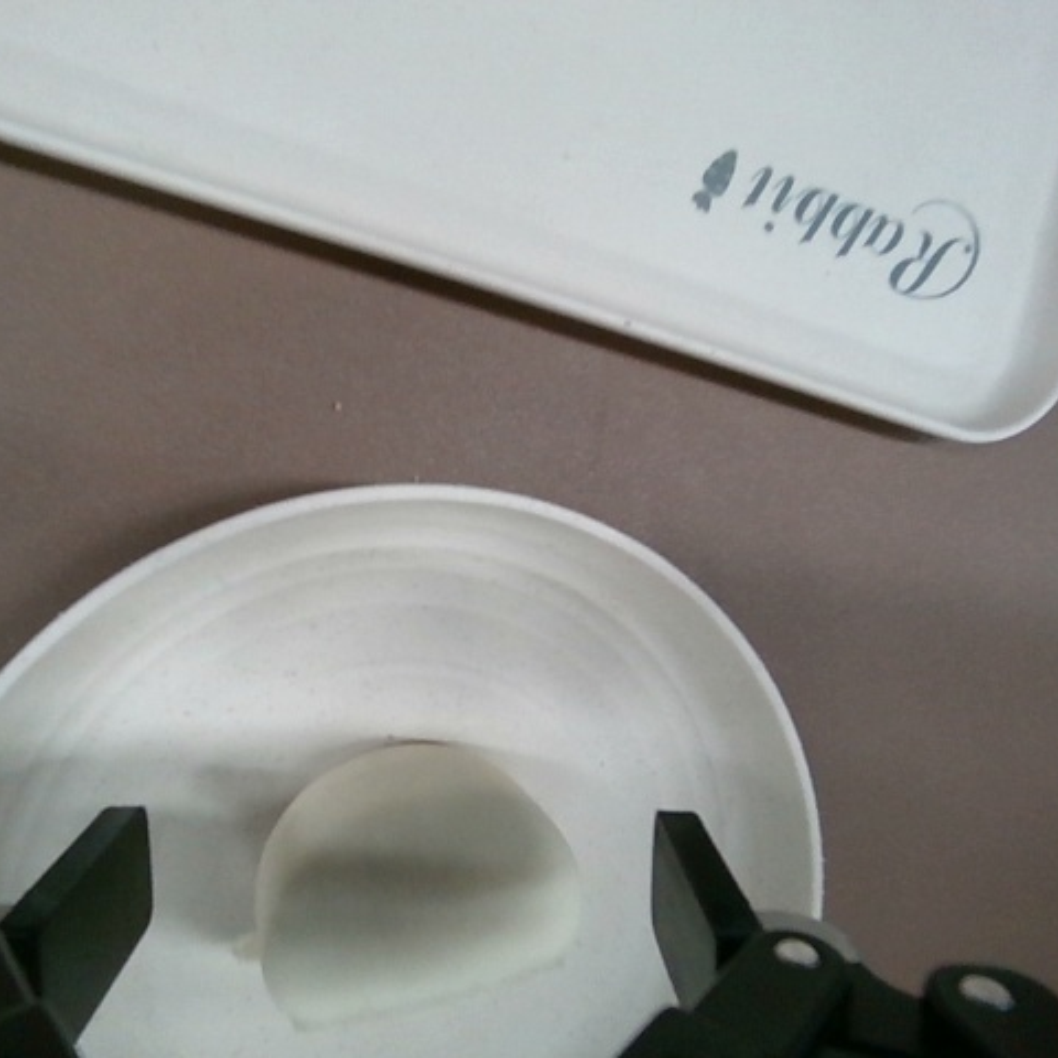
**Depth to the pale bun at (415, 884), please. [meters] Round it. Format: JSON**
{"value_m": 0.17}

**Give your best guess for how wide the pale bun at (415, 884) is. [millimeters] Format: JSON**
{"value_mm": 64}

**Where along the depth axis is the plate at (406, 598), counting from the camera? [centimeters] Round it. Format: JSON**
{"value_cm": 18}

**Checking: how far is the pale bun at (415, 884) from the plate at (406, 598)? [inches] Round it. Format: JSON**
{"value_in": 2}

